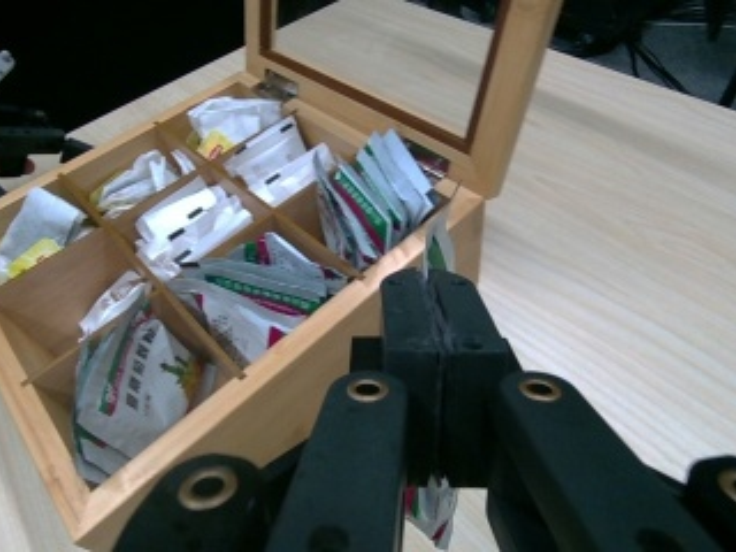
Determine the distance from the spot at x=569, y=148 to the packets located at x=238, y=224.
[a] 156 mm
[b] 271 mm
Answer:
[b]
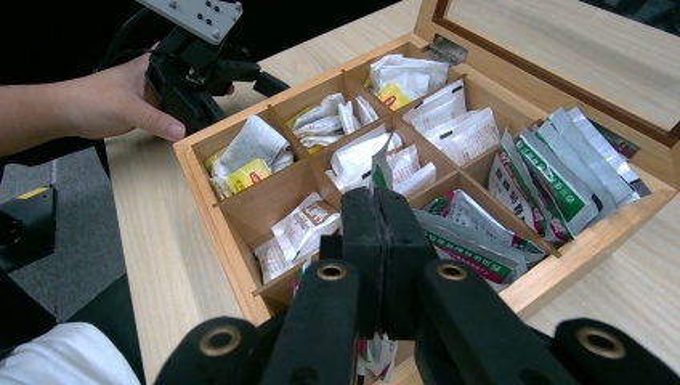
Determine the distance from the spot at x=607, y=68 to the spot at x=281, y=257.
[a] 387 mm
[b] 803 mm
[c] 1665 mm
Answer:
[a]
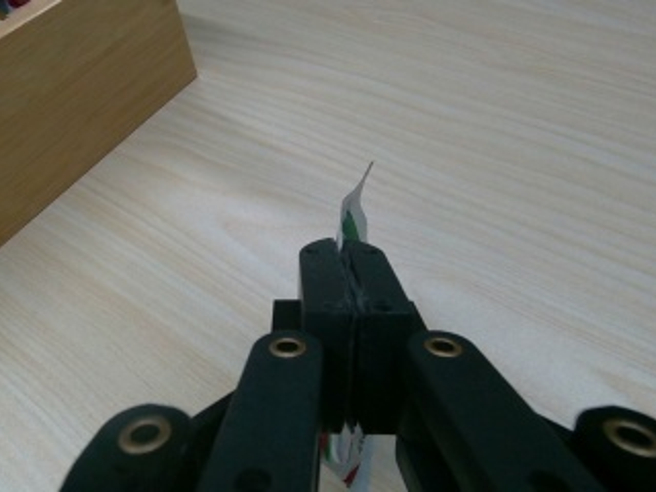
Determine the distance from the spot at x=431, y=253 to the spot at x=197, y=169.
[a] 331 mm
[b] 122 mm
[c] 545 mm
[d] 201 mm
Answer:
[b]
